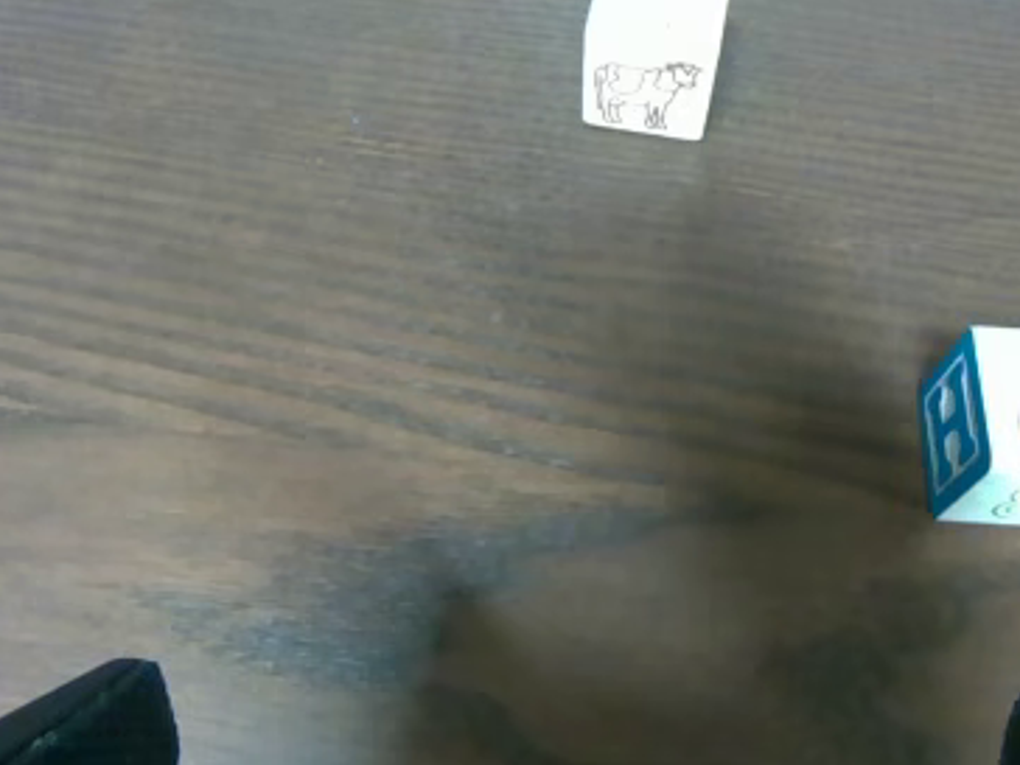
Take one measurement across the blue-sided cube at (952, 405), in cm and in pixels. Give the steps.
True size ≈ 2.9 cm
Edges: (948, 353), (961, 498)
Size in pixels = sqrt((961 - 948)^2 + (498 - 353)^2) = 146 px
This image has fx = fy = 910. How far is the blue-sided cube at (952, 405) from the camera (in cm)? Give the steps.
Depth = focal length * true size / size in pixels = 910 * 2.9 / 146 = 18.1 cm
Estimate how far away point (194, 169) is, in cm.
22.1
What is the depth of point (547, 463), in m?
0.192
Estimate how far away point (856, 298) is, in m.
0.211
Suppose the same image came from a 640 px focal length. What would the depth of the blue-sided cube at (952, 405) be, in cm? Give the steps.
Depth = focal length * true size / size in pixels = 640 * 2.9 / 146 = 12.7 cm
